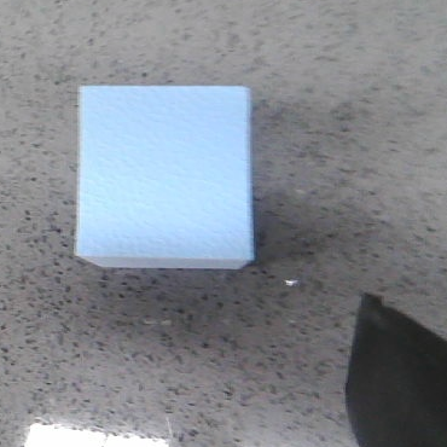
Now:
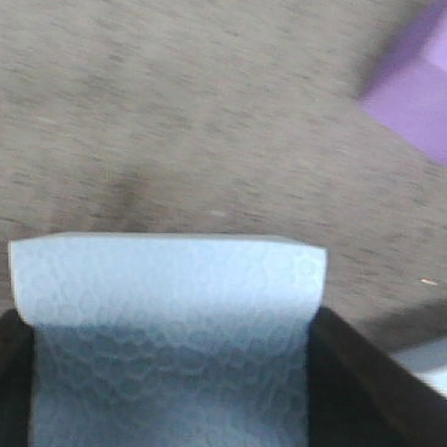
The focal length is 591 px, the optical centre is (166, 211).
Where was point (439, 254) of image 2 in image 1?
out of view
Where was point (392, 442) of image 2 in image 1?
on the gripper
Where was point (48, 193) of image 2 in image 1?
out of view
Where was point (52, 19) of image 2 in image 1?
out of view
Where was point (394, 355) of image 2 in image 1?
out of view
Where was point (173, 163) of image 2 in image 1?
out of view
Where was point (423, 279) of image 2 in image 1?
out of view
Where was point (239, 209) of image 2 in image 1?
out of view
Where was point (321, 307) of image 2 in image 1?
on the gripper
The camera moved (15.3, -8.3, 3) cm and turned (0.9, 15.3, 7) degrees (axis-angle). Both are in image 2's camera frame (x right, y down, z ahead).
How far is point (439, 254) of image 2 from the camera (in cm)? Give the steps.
Same point in image 1: out of view, so can't triangulate
Depth ≈ 30.6 cm
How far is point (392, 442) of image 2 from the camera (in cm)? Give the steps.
Same point in image 1: it moves with the camera, so can't triangulate
Depth ≈ 7.7 cm
